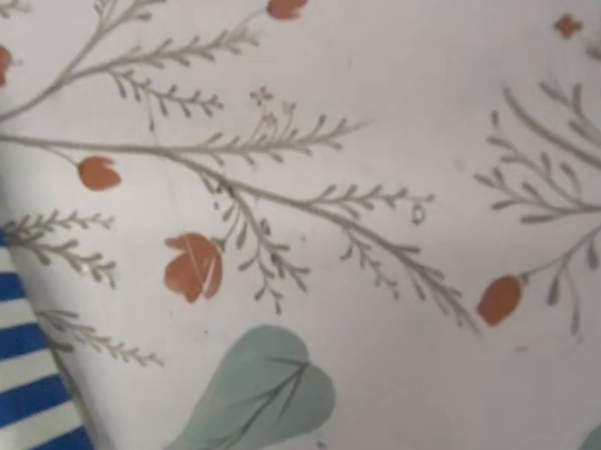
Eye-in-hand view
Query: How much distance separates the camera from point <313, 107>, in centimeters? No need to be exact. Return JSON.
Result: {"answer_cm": 11}
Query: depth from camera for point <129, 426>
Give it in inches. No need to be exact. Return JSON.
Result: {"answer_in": 4}
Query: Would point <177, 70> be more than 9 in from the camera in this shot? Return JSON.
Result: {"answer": false}
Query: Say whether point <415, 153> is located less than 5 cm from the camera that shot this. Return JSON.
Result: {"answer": false}
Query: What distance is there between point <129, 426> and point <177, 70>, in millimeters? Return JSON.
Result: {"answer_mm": 61}
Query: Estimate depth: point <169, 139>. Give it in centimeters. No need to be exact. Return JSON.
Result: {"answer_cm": 11}
